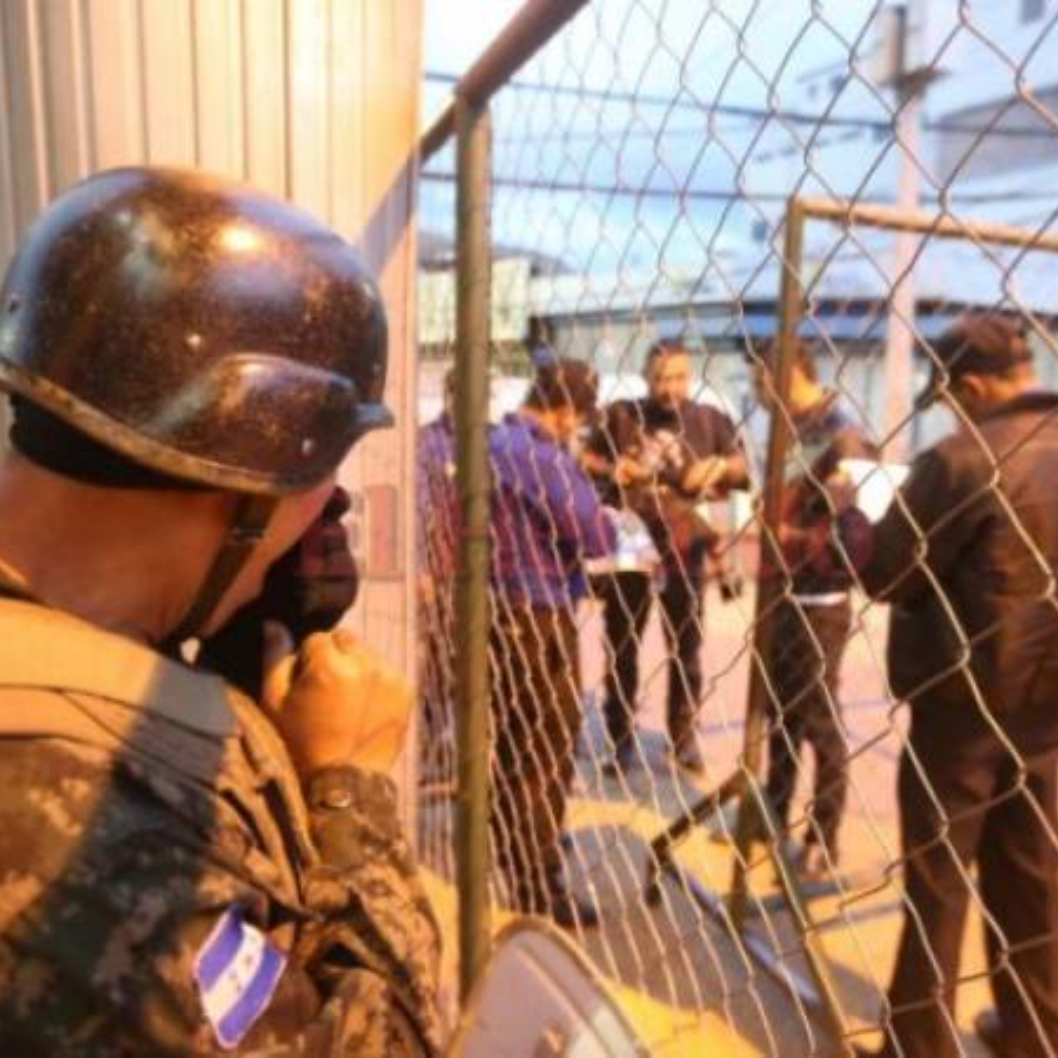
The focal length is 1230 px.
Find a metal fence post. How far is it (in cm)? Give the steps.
Pixel: (476, 527)
Edges: (461, 993), (476, 104)
Size in the image = √((476 - 461)² + (993 - 104)²) = 889 px
True size ≈ 157.0 cm
Distance = focal length · true size / size in the image = 1230 · 157.0 / 889 = 217.2 cm
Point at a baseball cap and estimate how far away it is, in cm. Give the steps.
Pixel: (974, 351)
Edges: (915, 400), (1021, 325)
Size in the image = √((1021 - 915)² + (400 - 325)²) = 130 px
True size ≈ 28.7 cm
Distance = focal length · true size / size in the image = 1230 · 28.7 / 130 = 271.5 cm
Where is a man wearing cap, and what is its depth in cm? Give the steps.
Pixel: (541, 631)
Edges: (532, 913), (546, 363)
Size in the image = √((546 - 532)² + (913 - 363)²) = 550 px
True size ≈ 154.9 cm
Distance = focal length · true size / size in the image = 1230 · 154.9 / 550 = 346.4 cm
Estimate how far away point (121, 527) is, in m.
1.45
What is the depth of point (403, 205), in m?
2.16
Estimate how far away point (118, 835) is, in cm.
127.4
